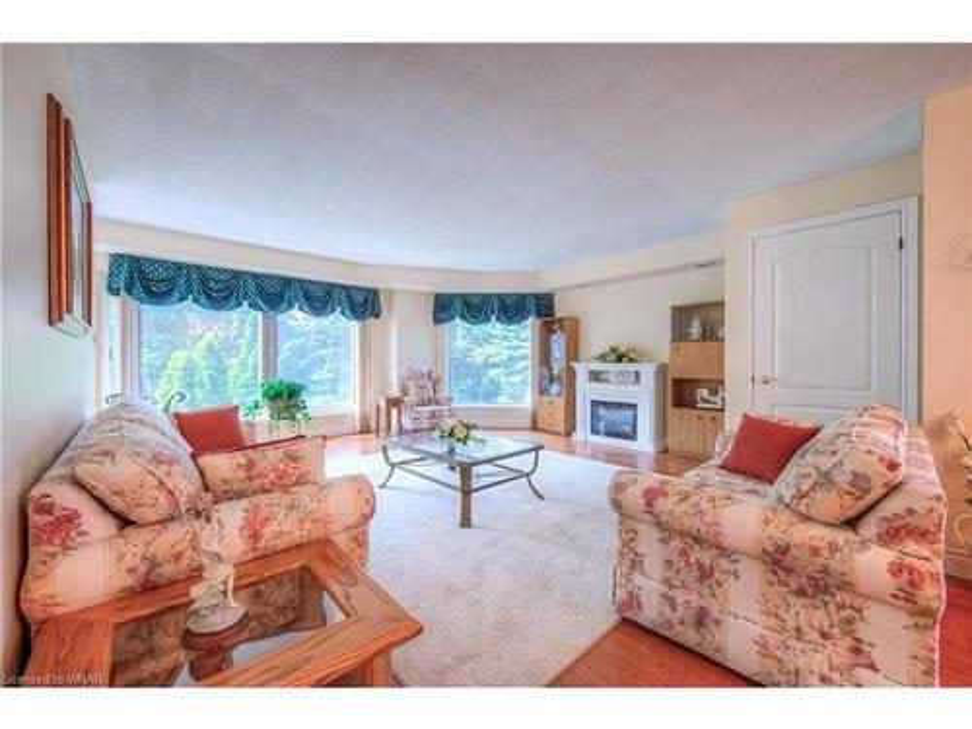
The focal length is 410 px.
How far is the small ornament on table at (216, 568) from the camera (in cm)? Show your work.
Edges: (210, 493), (195, 643)
Actual span ≈ 33.7 cm
Span in the image = √((210 - 195)² + (643 - 493)²) = 151 px
Depth = focal length × actual span / span in the image = 410 × 33.7 / 151 = 91.5 cm
